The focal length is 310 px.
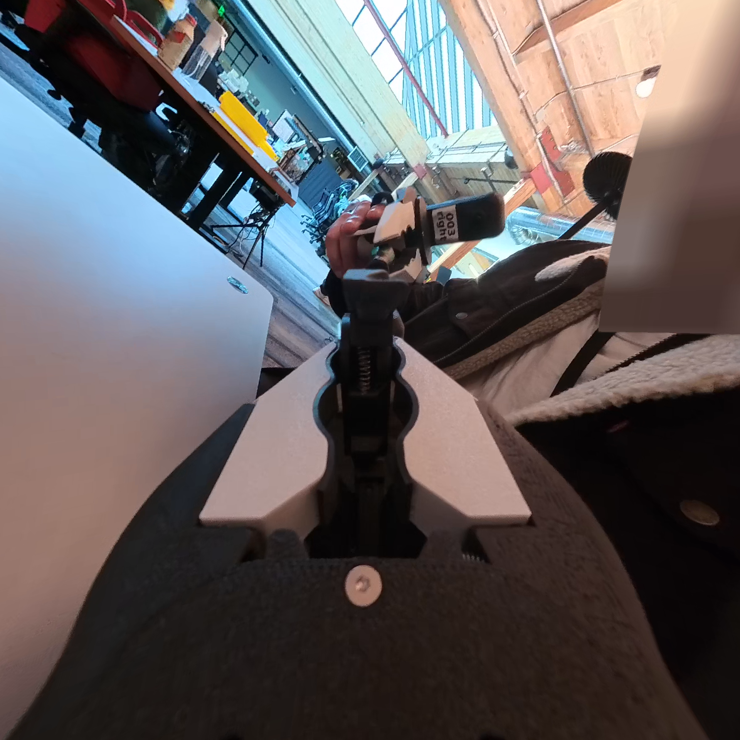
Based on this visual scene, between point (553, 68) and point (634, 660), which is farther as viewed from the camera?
point (553, 68)

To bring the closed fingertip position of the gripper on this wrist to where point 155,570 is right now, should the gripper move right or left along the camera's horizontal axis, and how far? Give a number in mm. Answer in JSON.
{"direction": "left", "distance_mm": 38}

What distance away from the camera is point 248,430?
0.084 m

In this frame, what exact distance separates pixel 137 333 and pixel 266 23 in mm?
7411

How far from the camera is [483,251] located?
4.991 metres

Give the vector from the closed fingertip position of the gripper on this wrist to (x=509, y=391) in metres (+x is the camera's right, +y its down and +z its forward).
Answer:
(0.157, 0.038, 0.195)

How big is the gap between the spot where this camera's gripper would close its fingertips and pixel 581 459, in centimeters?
17.3

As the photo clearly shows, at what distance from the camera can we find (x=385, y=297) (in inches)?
4.10

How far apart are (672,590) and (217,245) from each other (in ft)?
9.187

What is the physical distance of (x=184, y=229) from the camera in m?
0.474

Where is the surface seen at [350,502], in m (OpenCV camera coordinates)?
(-0.007, 0.050, 0.117)

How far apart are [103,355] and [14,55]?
3.436 m

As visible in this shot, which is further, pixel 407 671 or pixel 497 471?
pixel 497 471

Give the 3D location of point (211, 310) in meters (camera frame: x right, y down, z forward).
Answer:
(-0.192, -0.073, 0.376)

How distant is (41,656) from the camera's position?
118 millimetres

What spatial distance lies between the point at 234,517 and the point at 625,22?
164.81 inches

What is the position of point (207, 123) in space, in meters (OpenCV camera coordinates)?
(-0.651, -0.985, 1.241)

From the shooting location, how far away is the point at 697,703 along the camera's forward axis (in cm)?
13.2

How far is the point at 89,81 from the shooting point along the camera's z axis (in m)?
1.235

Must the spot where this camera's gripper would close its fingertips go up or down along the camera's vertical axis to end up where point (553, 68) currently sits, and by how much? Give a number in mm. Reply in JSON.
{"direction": "up", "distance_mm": 3146}

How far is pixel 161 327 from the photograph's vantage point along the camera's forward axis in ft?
0.956

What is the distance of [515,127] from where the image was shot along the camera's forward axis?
361.1cm

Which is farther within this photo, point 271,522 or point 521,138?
point 521,138

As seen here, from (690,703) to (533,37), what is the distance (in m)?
4.741

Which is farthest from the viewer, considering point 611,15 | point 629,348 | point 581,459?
point 611,15

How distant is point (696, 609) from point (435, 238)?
36.1 centimetres

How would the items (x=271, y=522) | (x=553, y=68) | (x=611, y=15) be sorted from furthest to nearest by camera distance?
1. (x=553, y=68)
2. (x=611, y=15)
3. (x=271, y=522)
